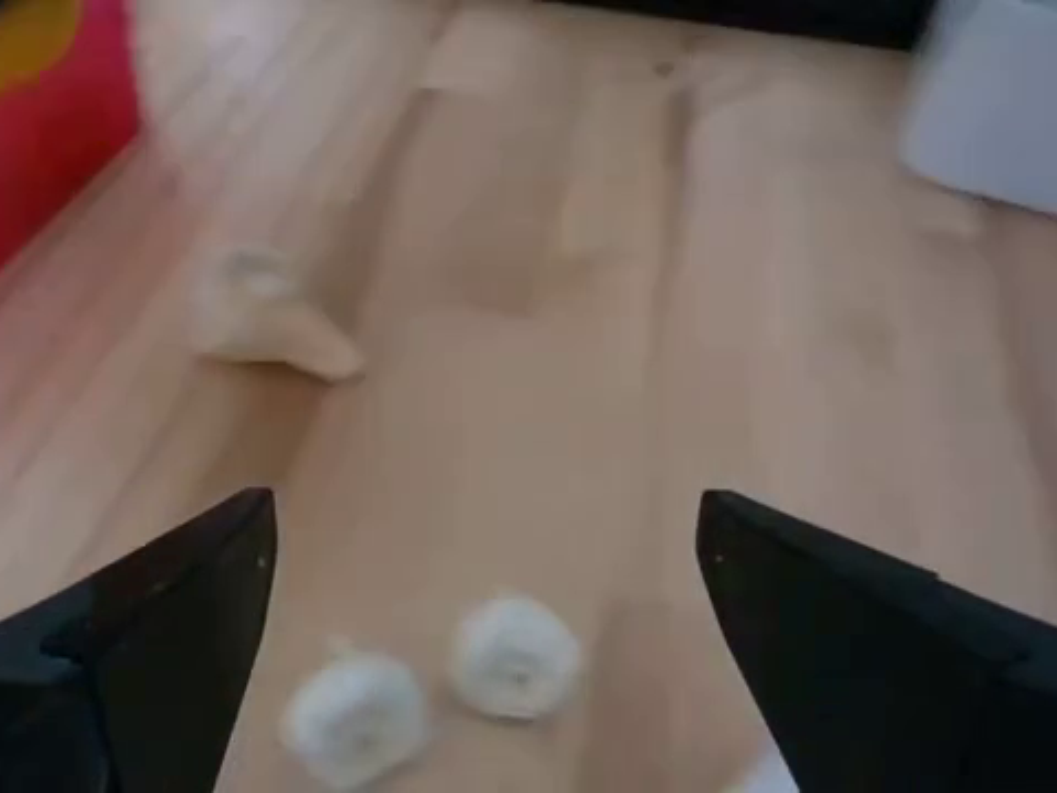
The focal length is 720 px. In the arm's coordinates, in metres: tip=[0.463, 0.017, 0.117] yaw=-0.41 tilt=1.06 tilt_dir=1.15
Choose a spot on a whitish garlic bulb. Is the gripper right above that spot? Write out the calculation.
Whitish garlic bulb: pixel (518, 657)
Where the gripper would land: (460, 740)
Error right in the picture ≈ 0.016 m
Error up in the picture ≈ 0.019 m
Picture right, in the arm's axes = (cos(yaw), sin(yaw)) = (cos(-0.41), sin(-0.41)) = (0.917, -0.399)
Picture up, in the arm's axes = (-sin(yaw), cos(yaw)) = (0.399, 0.917)
Move = error right × picture right + error up × picture up = 0.016 × (0.917, -0.399) + 0.019 × (0.399, 0.917) = (0.022, 0.011) m
Target = tip + move = (0.463, 0.017) + (0.022, 0.011) = (0.485, 0.028) m
Distance to move = √(0.022² + 0.011²) = 0.025 m
Lined up (within 0.02 m)? 0.025 ≥ 0.02, so no
